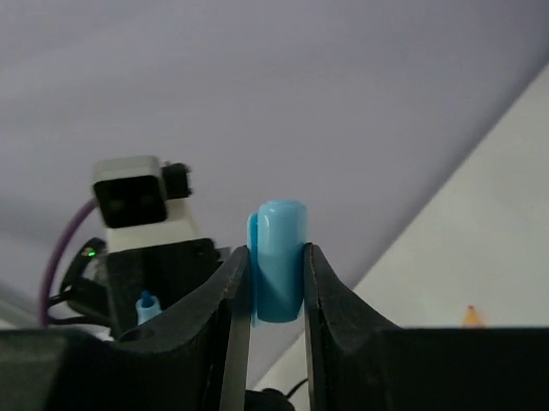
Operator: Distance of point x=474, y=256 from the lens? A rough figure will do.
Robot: 51 cm
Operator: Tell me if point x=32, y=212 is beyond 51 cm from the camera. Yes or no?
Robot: Yes
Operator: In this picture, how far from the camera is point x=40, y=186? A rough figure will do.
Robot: 70 cm
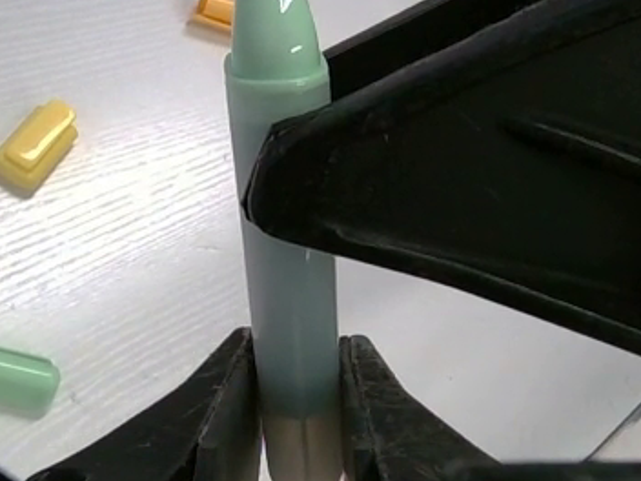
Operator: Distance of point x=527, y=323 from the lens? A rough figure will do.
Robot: 46 cm
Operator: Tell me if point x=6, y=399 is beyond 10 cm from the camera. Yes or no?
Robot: Yes
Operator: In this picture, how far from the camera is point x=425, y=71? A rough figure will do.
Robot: 9 cm
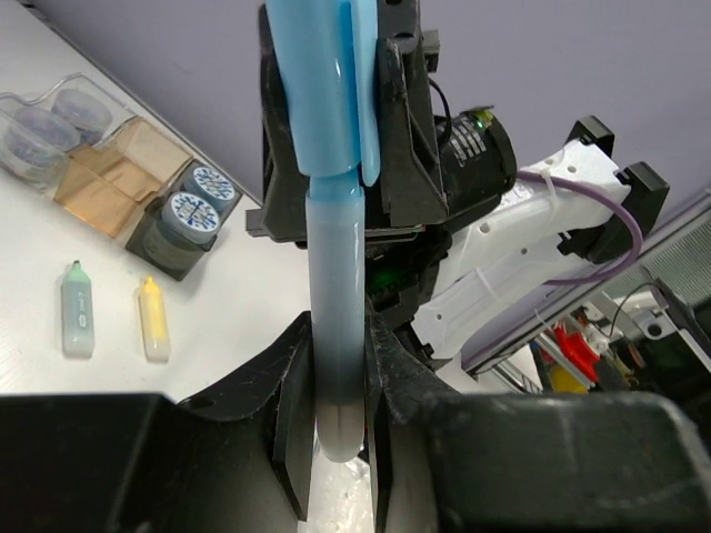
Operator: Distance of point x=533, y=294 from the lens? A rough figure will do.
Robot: 83 cm
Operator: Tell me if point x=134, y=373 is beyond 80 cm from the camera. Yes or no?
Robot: No
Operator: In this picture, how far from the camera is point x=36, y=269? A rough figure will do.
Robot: 40 cm
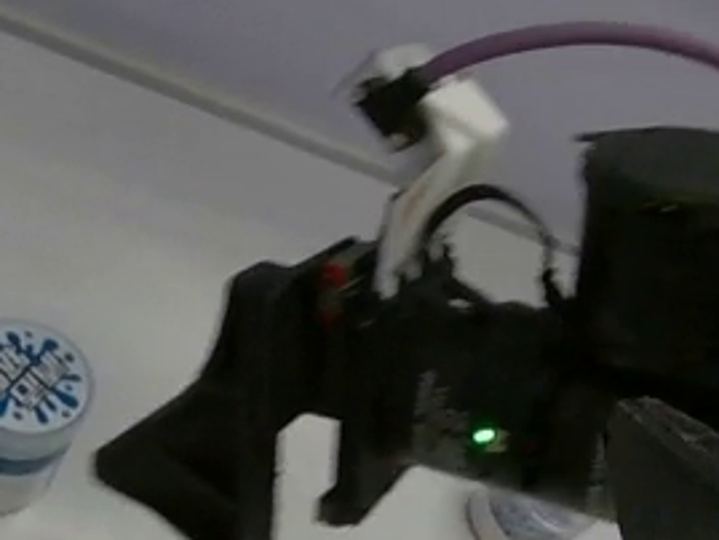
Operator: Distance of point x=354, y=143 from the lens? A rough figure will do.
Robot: 83 cm
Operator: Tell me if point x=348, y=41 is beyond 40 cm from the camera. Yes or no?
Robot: Yes
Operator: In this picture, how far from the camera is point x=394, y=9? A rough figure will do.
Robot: 75 cm
